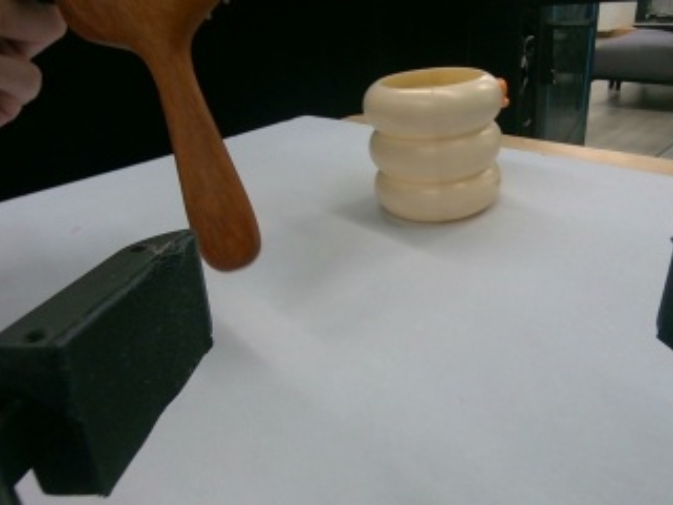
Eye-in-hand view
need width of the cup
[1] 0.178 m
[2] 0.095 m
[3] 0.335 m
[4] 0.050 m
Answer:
[2] 0.095 m
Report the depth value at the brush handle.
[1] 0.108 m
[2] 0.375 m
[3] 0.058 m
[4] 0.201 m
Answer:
[4] 0.201 m
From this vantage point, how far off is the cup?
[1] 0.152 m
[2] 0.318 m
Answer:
[2] 0.318 m
